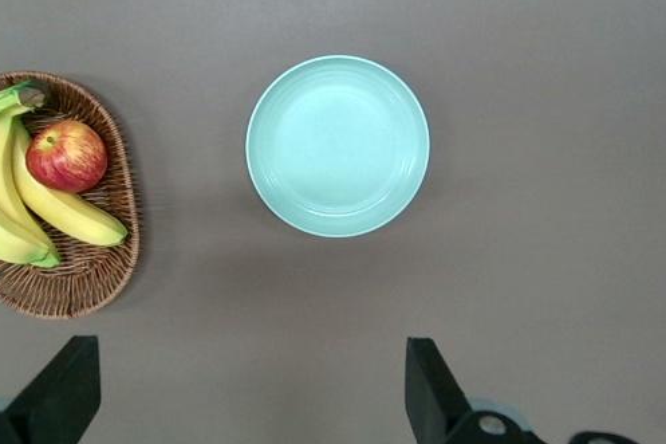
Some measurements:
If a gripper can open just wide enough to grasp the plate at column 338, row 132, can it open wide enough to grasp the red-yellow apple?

Yes.

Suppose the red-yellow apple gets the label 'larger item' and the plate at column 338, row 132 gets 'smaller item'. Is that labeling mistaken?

Yes.

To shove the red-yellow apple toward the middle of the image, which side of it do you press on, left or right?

Left.

